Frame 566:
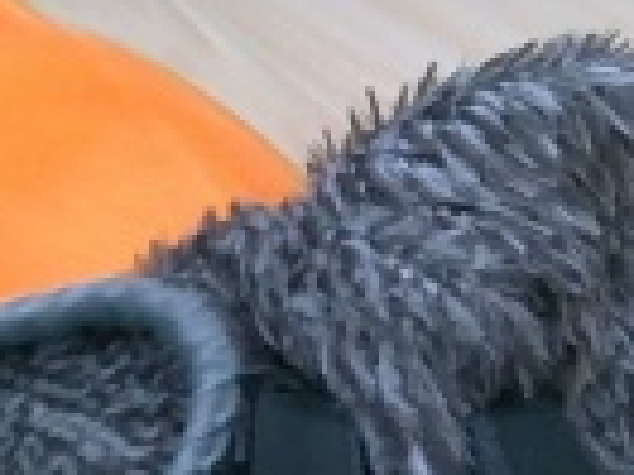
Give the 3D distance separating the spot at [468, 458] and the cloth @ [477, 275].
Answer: 16 mm.
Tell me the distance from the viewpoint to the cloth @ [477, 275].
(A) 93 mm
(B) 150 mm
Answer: A
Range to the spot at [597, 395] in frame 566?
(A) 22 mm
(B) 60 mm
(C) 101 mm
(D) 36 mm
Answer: C
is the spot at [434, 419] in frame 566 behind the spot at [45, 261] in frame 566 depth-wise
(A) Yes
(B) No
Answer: B
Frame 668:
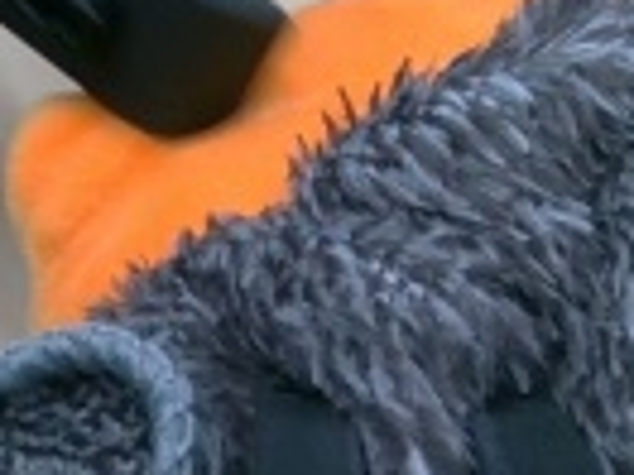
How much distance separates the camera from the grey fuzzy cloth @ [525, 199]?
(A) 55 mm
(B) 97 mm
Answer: B
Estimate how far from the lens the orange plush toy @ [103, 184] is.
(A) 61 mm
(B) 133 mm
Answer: B
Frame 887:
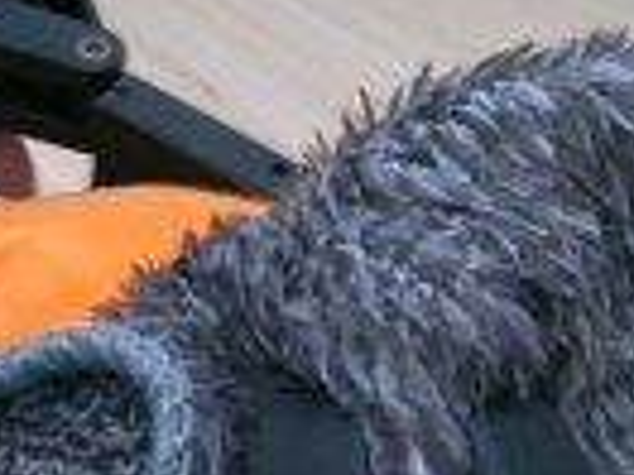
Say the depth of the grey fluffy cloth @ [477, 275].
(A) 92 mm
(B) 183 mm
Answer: A
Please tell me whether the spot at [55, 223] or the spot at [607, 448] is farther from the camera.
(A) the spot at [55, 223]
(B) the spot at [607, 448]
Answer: A
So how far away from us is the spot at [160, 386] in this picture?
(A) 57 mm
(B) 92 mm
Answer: B
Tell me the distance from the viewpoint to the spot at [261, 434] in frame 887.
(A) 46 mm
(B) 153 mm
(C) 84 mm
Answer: C
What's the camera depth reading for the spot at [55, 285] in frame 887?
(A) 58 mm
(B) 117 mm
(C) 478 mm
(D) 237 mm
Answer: B
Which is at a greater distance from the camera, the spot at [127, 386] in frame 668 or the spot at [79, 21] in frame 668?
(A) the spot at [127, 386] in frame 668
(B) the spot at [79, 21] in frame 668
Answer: B
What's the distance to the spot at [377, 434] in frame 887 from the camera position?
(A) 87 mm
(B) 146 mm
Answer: A
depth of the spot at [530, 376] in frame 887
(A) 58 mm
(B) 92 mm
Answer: B
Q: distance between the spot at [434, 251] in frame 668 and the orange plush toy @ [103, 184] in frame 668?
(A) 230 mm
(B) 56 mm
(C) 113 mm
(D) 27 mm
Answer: B
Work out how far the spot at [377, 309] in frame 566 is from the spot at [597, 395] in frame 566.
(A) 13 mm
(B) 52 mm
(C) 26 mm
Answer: C
